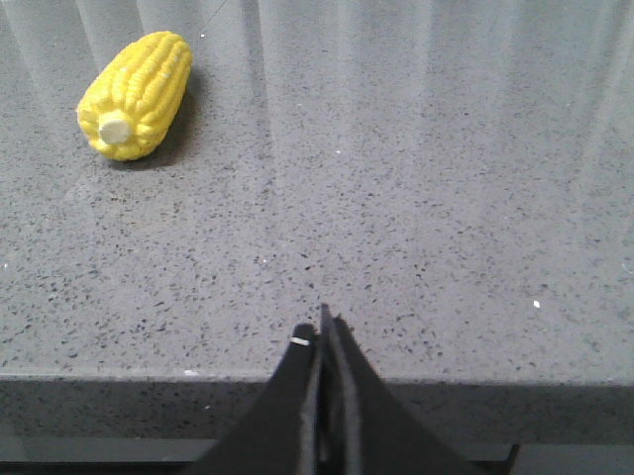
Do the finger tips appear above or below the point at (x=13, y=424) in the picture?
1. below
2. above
2. above
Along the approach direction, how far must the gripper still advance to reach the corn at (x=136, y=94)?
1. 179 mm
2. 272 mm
1. 179 mm
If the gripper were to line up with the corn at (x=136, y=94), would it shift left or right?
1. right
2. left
2. left
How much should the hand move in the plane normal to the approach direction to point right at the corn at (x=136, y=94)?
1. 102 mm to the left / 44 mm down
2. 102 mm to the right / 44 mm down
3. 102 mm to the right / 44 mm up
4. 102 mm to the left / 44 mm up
4. 102 mm to the left / 44 mm up
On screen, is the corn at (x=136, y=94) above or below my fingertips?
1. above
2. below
1. above
